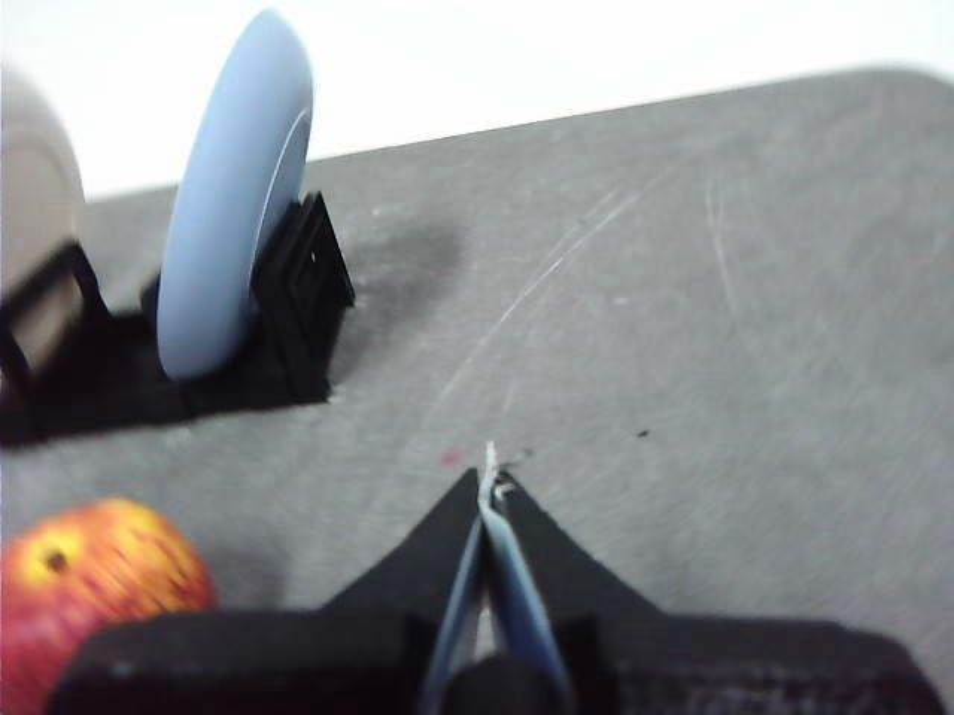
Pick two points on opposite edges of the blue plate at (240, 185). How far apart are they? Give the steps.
Actual size: about 18.1 cm
Opposite edges: (173, 377), (293, 33)
Size in the image = sqrt((293 - 173)^2 + (377 - 33)^2) = 364 px
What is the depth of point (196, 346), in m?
0.323
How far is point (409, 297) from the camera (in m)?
0.454
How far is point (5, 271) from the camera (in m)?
0.368
